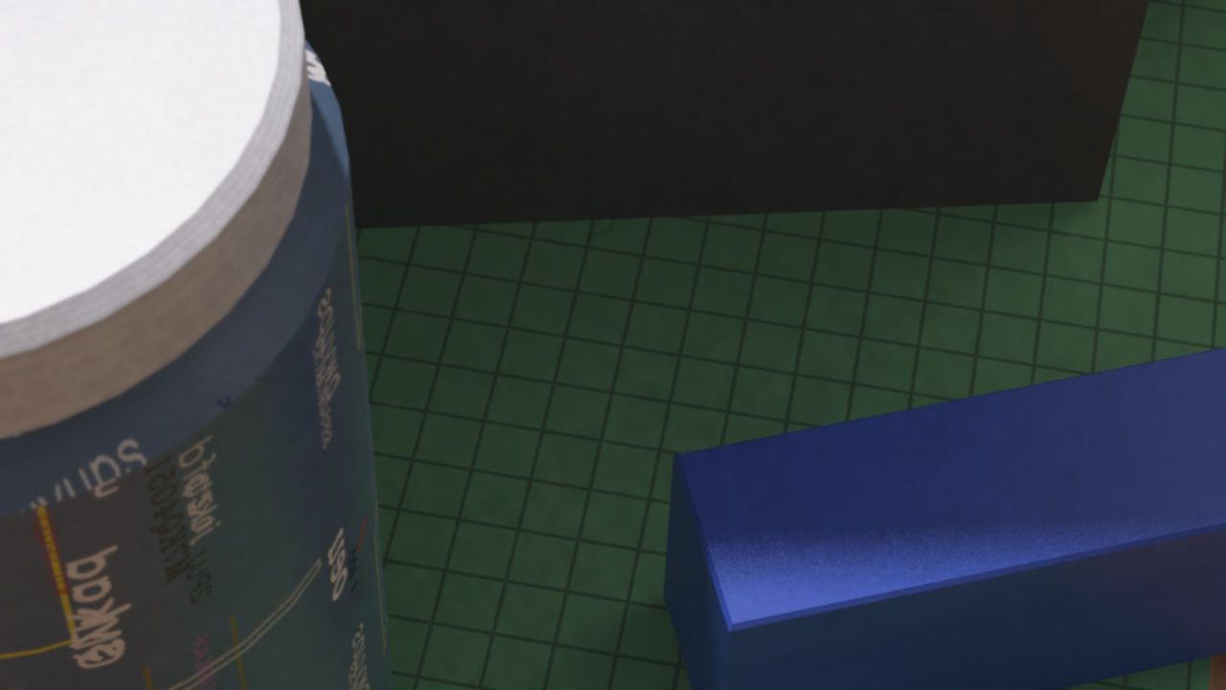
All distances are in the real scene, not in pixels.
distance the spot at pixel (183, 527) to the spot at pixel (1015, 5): 0.176 metres
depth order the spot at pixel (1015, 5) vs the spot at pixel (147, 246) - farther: the spot at pixel (1015, 5)
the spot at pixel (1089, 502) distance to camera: 0.352 metres
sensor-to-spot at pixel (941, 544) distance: 0.347 metres
